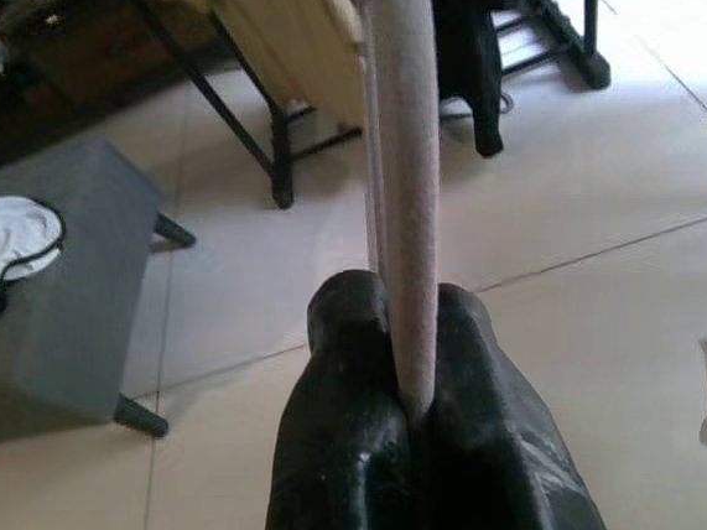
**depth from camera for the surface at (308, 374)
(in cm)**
about 6.9 cm

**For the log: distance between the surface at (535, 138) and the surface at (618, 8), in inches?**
about 16.3 in

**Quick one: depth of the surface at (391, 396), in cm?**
about 6.2 cm

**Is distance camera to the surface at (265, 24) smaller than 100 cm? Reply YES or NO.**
YES

